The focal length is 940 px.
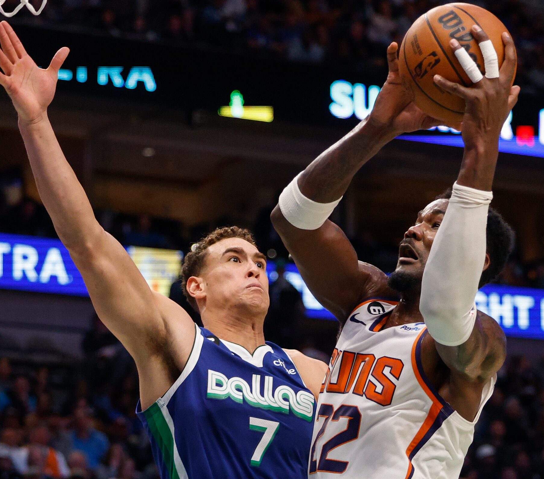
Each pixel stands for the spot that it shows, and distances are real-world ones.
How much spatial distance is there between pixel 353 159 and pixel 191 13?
1046 centimetres

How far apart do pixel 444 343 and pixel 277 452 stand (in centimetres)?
86

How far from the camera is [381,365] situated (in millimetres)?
3226

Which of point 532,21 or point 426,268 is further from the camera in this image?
point 532,21

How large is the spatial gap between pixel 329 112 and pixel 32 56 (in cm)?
401

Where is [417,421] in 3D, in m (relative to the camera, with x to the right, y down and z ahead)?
(0.48, 0.60, 3.11)

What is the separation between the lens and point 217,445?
10.8 ft

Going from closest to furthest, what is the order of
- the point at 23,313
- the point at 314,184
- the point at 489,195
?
the point at 489,195 < the point at 314,184 < the point at 23,313

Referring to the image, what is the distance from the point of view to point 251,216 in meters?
17.9

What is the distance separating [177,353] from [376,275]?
0.84m

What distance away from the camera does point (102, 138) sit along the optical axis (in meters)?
15.8

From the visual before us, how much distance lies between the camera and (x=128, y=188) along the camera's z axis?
17604mm

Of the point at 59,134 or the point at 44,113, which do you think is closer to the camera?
the point at 44,113

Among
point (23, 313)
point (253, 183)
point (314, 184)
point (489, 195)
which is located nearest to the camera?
point (489, 195)

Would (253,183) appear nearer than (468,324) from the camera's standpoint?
No

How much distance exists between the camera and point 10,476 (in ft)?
26.5

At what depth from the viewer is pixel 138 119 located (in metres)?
15.3

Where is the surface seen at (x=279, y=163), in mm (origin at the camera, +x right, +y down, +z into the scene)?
(133, -1376, 16862)

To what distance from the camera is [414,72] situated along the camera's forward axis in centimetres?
309

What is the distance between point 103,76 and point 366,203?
8.32 m

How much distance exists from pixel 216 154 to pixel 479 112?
46.8ft

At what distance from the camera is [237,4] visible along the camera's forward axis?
14295 millimetres

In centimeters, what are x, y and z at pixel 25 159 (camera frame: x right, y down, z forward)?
(-409, -133, 1553)
